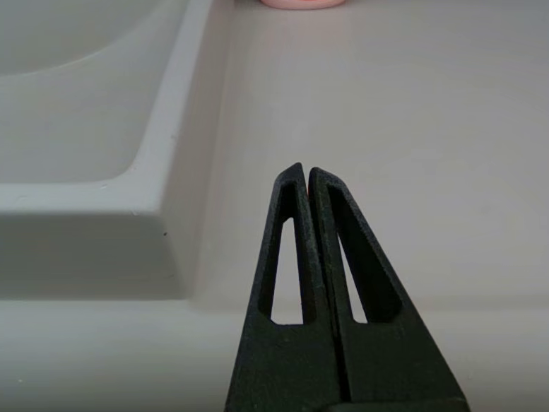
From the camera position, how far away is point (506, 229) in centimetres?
23.9

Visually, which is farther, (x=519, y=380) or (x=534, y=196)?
(x=534, y=196)

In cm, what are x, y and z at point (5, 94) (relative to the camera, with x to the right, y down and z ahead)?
(-25.1, -10.4, 42.3)

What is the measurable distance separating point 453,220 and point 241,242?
0.114 metres

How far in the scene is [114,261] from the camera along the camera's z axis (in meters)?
0.190

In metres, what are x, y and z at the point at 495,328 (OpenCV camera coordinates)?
(0.094, 0.052, 0.193)

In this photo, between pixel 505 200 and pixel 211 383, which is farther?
pixel 505 200

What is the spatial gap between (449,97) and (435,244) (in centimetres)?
13.4

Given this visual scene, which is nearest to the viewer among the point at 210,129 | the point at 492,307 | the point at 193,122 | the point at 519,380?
the point at 519,380

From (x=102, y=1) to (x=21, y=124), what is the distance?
0.436 ft

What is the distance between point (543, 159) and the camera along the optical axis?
27.4 centimetres

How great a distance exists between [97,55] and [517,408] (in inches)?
16.64

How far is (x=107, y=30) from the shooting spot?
42.0 cm

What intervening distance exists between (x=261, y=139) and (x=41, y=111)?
22.0cm

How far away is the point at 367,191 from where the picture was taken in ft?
0.854

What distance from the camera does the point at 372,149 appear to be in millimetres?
284

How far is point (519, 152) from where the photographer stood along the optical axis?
0.914 ft

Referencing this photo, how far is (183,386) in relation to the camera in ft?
0.591

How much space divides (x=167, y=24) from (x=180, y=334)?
306mm

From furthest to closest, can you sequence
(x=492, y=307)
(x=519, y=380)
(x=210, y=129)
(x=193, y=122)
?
(x=210, y=129) > (x=193, y=122) > (x=492, y=307) > (x=519, y=380)

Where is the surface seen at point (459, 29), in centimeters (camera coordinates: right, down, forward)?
(15.7, -15.0, 38.2)

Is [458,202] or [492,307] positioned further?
[458,202]

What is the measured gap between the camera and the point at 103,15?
41.5 cm
